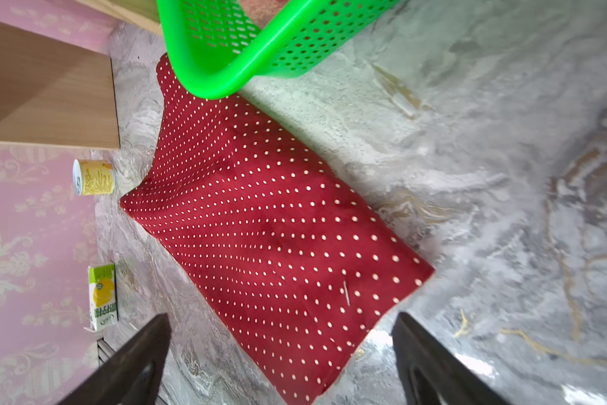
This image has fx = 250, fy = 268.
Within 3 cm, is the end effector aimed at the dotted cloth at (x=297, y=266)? no
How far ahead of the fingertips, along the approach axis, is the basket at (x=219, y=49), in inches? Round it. About 6 in, forward only.
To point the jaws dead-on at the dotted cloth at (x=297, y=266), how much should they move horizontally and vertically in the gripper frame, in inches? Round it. It's 1 in to the right and 3 in down in the gripper's frame.
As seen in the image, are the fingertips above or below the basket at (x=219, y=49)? The fingertips appear below the basket at (x=219, y=49) in the image.
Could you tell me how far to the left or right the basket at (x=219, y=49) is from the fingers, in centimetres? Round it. It's 5 cm to the left.
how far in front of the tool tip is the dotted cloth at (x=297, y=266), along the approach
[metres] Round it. Estimated 0.10 m.
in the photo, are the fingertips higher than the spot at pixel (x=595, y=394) Yes.
